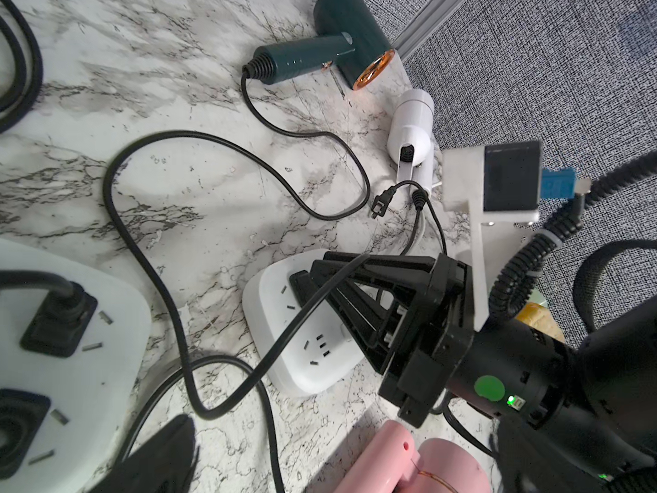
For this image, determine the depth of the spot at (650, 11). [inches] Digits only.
18.0

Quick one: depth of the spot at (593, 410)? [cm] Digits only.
13.9

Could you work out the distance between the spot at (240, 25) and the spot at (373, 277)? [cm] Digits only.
31.5

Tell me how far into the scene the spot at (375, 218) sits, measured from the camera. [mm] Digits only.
390

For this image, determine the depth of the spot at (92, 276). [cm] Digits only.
15.5

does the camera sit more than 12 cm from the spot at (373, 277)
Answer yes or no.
yes

